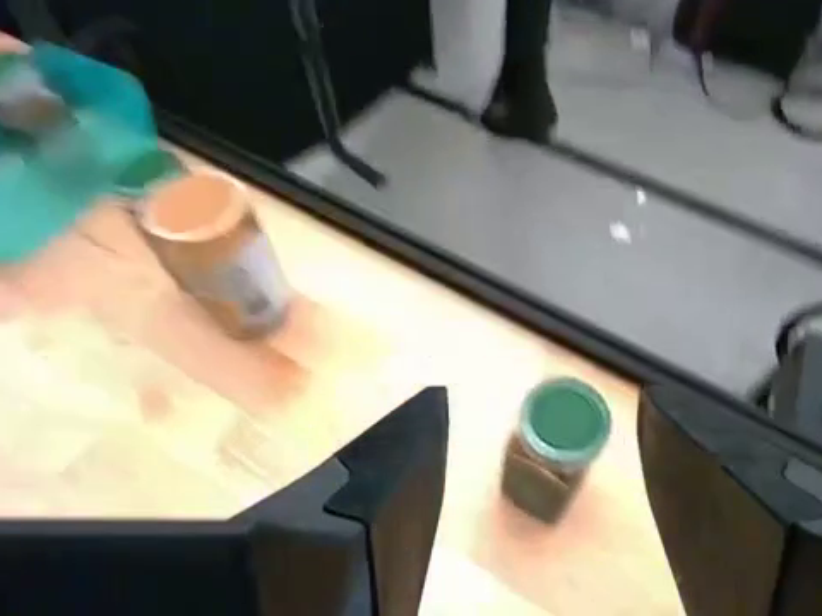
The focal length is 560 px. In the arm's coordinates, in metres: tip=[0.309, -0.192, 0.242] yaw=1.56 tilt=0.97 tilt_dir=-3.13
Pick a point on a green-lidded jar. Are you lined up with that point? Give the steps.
Green-lidded jar: at (553, 449)
Going straight down, the gripper lands at: (521, 598)
Error right in the picture ≈ 0.014 m
Error up in the picture ≈ 0.049 m
Picture right, in the arm's axes = (cos(yaw), sin(yaw)) = (cos(1.56), sin(1.56)) = (0.011, 1.000)
Picture up, in the arm's axes = (-sin(yaw), cos(yaw)) = (-1.000, 0.011)
Move = error right * picture right + error up * picture up = 0.014 * (0.011, 1.000) + 0.049 * (-1.000, 0.011) = (-0.049, 0.015) m
Goal = tip + move = (0.309, -0.192) + (-0.049, 0.015) = (0.260, -0.177) m
Distance to move = sqrt((-0.049)^2 + 0.015^2) = 0.051 m
Lined up (within 0.02 m)? 0.051 >= 0.02, so no
